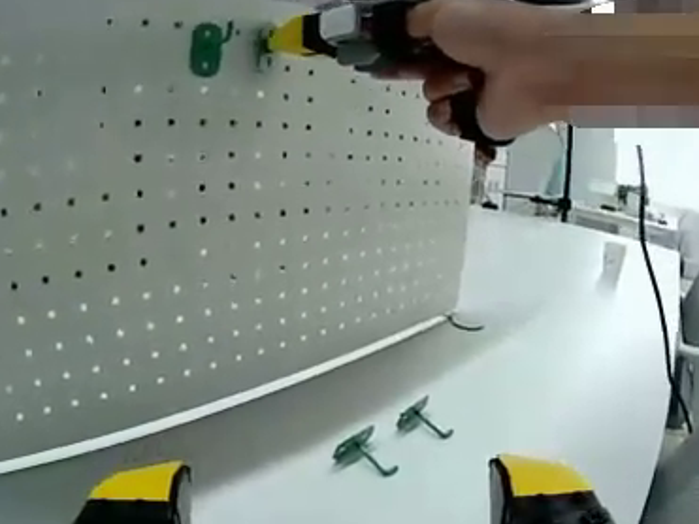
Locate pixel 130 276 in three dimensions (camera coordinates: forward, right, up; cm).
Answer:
(26.6, -16.3, -0.9)

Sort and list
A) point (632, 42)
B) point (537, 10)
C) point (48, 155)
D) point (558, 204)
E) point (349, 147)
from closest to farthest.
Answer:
1. point (632, 42)
2. point (537, 10)
3. point (48, 155)
4. point (349, 147)
5. point (558, 204)

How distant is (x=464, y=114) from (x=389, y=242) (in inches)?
9.21

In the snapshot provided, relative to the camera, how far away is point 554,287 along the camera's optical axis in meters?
0.782

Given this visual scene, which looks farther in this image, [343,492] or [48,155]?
[343,492]

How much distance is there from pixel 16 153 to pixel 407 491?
368mm

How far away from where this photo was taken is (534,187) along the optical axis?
411.3 centimetres

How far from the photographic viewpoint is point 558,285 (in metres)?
0.795

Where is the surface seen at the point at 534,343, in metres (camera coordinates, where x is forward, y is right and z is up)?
(0.517, 0.264, -0.114)

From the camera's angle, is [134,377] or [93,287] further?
[134,377]

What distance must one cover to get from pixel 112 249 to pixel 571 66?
12.00 inches

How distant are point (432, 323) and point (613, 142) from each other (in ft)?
17.736

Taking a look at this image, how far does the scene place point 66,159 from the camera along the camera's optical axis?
0.214m

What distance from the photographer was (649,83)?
5.21 inches

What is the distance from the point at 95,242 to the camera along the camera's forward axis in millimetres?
242

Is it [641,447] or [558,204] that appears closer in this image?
[641,447]

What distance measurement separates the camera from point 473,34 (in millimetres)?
176

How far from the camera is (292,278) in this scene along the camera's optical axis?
374 millimetres

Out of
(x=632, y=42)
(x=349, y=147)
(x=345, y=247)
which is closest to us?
(x=632, y=42)

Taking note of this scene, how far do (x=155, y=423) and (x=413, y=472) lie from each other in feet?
0.739

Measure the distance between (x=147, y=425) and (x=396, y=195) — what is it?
35.2cm

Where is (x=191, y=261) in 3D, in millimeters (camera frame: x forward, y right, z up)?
(299, -125, 2)

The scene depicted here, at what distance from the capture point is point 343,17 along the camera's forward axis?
0.221 m
